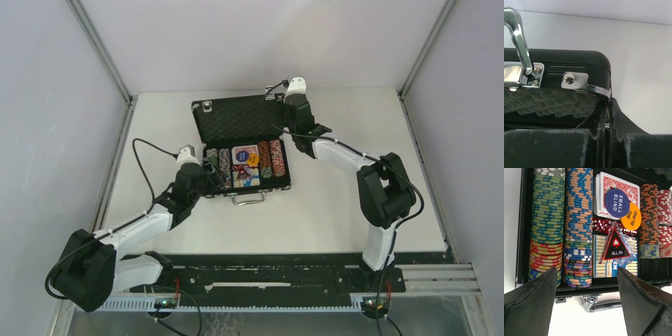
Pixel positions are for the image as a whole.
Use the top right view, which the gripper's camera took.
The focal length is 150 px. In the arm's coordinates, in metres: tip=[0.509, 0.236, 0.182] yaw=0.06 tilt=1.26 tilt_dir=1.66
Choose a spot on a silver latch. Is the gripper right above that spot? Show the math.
Silver latch: pixel (512, 73)
Going straight down, the gripper lands at: (607, 101)
Offset right in the image ≈ -0.064 m
Offset up in the image ≈ 0.006 m
Image right, in the arm's axes = (cos(yaw), sin(yaw)) = (cos(0.06), sin(0.06)) = (0.998, 0.060)
Image up, in the arm's axes = (-sin(yaw), cos(yaw)) = (-0.060, 0.998)
Move = offset right × image right + offset up × image up = -0.064 × (0.998, 0.060) + 0.006 × (-0.060, 0.998) = (-0.064, 0.002) m
New position = tip + move = (0.509, 0.236) + (-0.064, 0.002) = (0.445, 0.238) m
Distance to move = √((-0.064)² + 0.002²) = 0.064 m
Lined up (within 0.02 m)? 0.064 ≥ 0.02, so no
